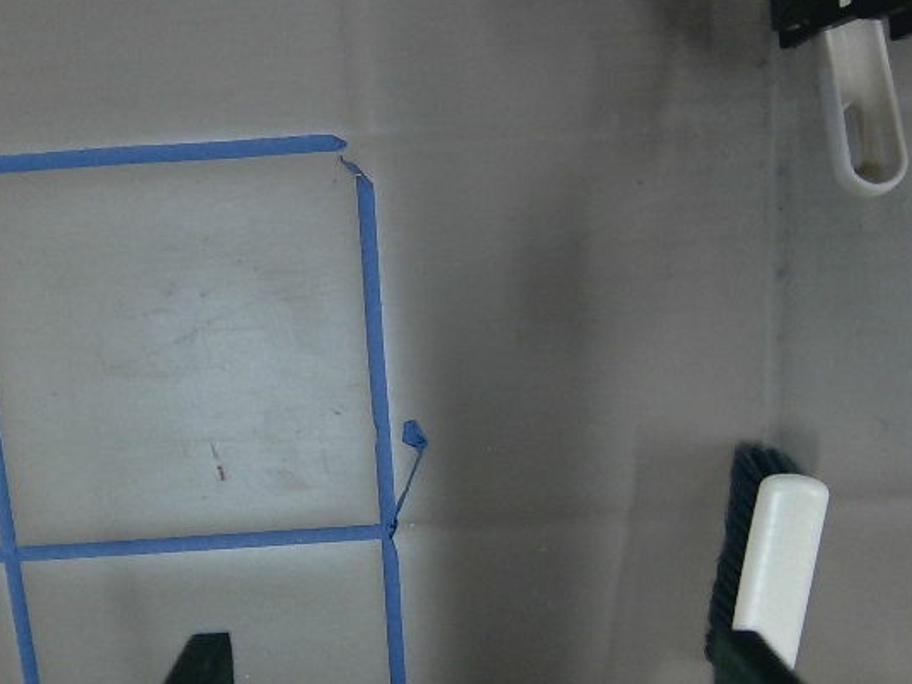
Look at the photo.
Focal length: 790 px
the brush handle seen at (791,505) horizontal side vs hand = Right
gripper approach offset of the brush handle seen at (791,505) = 27.7 cm
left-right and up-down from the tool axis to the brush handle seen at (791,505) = 19.3 cm right; 5.3 cm down
